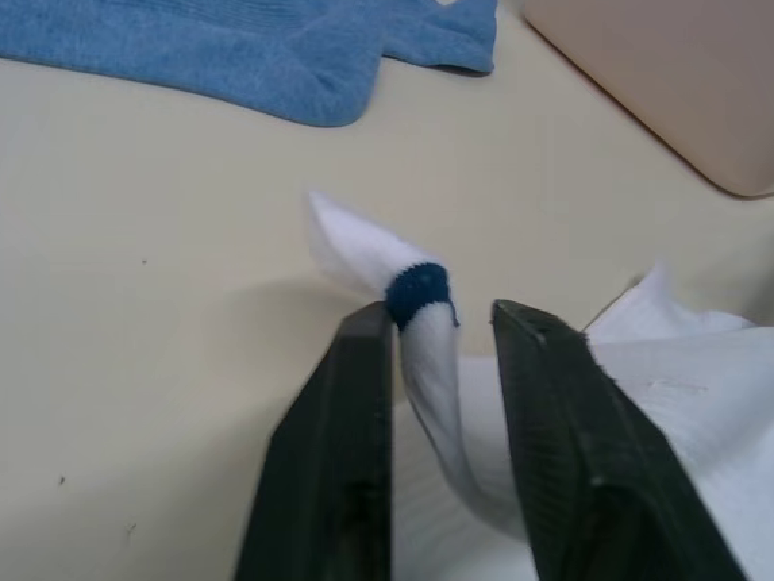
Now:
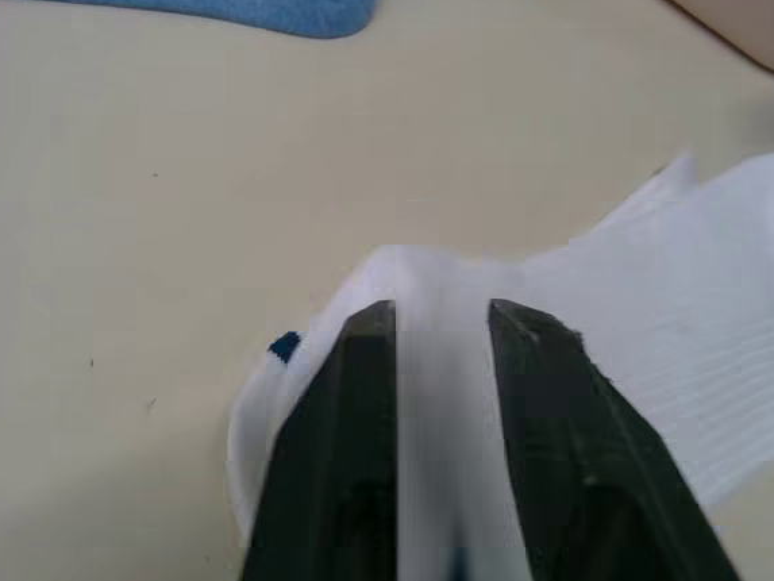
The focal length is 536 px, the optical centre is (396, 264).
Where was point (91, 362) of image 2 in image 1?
[66, 482]
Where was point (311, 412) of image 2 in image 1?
on the gripper
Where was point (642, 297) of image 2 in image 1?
hidden
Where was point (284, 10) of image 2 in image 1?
[283, 96]
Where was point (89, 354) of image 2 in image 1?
[65, 472]
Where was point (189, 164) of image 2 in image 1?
[183, 252]
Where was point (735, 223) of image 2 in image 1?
[709, 341]
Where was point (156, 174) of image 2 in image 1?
[146, 262]
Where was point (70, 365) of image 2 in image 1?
[42, 486]
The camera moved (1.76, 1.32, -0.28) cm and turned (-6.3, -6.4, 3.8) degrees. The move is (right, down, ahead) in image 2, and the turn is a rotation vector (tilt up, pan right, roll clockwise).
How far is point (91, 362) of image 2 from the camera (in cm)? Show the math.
Match in image 1: (66, 482)
Lens distortion: small
Corrected for the turn = (66, 482) rotated by (6.3, 6.4, -3.8) degrees = (166, 423)
Shift in x = 166 - 91 = 75 px
Pixels from centre = 166 - 396 = -230 px
Depth = (focal length · move right - pixels from centre · move ahead) / shift = (536 · 1.76 - (-230) · (-0.28)) / 75 = (943.36 - 64.4) / 75 = 878.96 / 75 = 11.7 cm
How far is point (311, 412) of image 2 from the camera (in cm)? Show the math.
Match in image 1: it moves with the camera, so can't triangulate
Depth by eye ≈ 6.8 cm
